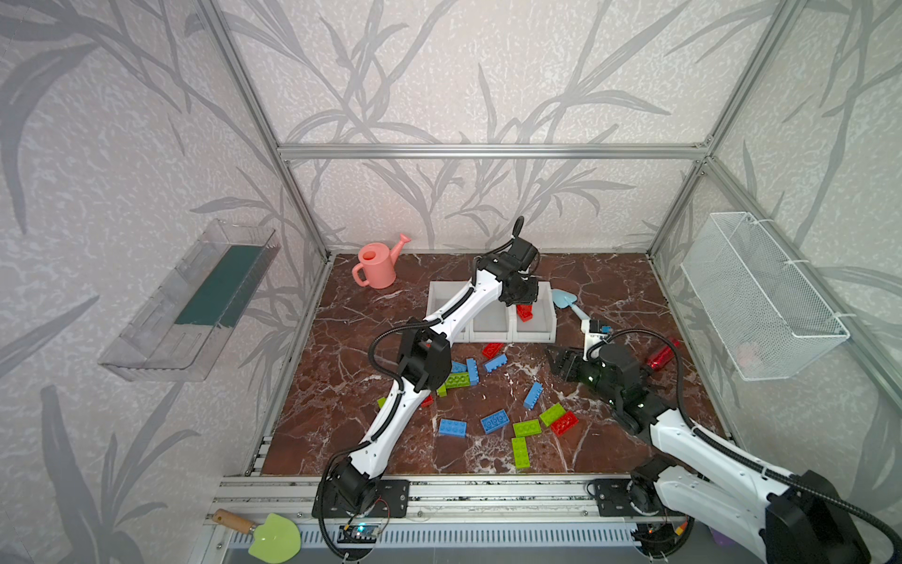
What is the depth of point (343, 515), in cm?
72.8
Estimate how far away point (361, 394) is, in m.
0.906
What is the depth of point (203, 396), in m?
0.731
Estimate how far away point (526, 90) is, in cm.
86.3
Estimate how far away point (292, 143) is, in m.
0.951
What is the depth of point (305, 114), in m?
0.895
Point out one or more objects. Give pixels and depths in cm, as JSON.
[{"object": "blue lego right tilted", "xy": [535, 391], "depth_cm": 87.8}, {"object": "red lego near bin", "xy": [491, 350], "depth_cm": 95.6}, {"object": "blue lego", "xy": [502, 360], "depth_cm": 93.6}, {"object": "blue lego", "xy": [447, 427], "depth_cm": 83.5}, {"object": "green spatula wooden handle", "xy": [275, 538], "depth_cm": 70.7}, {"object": "pink watering can", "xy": [378, 263], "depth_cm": 105.6}]
